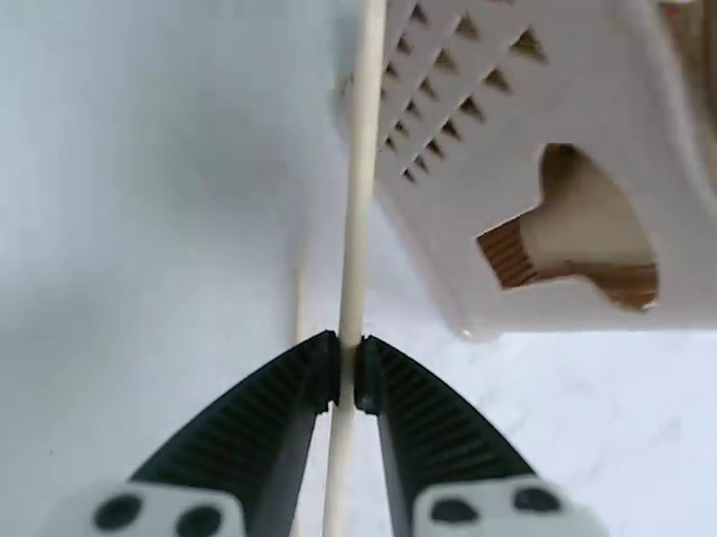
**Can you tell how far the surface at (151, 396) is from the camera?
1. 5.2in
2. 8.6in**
2

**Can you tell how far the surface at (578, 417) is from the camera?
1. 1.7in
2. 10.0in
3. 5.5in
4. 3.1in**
2

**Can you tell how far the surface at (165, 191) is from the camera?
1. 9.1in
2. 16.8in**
1

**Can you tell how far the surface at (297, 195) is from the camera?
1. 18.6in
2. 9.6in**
2

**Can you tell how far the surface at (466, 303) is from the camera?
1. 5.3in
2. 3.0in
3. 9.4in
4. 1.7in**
3

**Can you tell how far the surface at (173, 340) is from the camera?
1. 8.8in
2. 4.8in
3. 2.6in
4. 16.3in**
1

